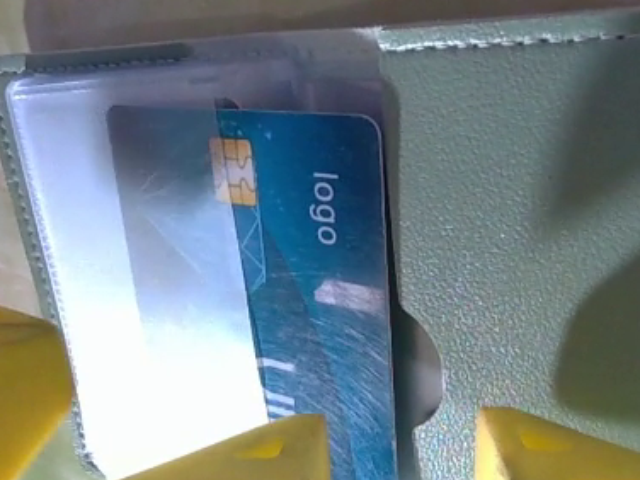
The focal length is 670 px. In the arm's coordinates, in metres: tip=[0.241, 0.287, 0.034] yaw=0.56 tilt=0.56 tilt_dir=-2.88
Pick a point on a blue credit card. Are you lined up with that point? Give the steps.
Blue credit card: at (300, 177)
Where the gripper would land: (438, 402)
Error right in the picture ~ -0.021 m
Error up in the picture ~ 0.034 m
Picture right, in the arm's axes = (cos(yaw), sin(yaw)) = (cos(0.56), sin(0.56)) = (0.847, 0.531)
Picture up, in the arm's axes = (-sin(yaw), cos(yaw)) = (-0.531, 0.847)
Move = error right * picture right + error up * picture up = -0.021 * (0.847, 0.531) + 0.034 * (-0.531, 0.847) = (-0.036, 0.018) m
New position = tip + move = (0.241, 0.287) + (-0.036, 0.018) = (0.205, 0.305) m
Length of the move = sqrt((-0.036)**2 + 0.018**2) = 0.040 m
Lined up (within 0.02 m)? 0.040 >= 0.02, so no
